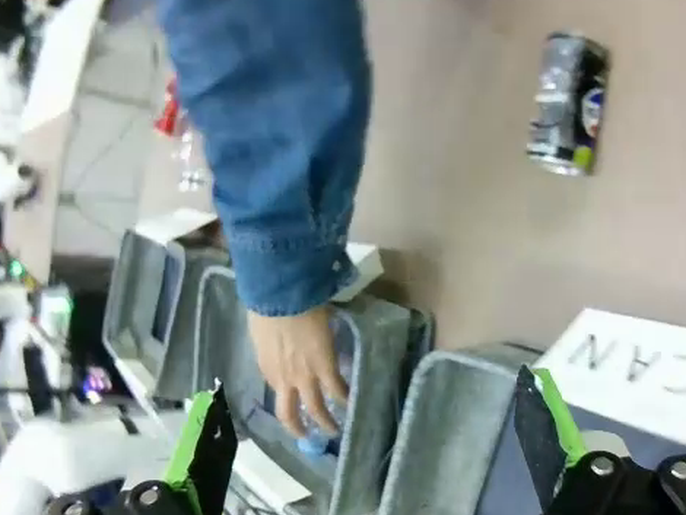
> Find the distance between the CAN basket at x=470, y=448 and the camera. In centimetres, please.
38.7 centimeters.
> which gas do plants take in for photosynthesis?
carbon dioxide
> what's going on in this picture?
someone in a blue denim sleeve is reaching into one of the grey bins lined up on a table.
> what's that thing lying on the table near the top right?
a drink can
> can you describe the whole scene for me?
a brown tabletop has a row of grey bins along it, and a hand in a denim sleeve is reaching into the middle one. a drink can lies off to the upper right, and a white sign reading can sits upside down by the right-hand bin. black and green gripper fingers poke in at the bottom, with blurry clutter on the left.
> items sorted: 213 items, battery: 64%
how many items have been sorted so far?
213 items
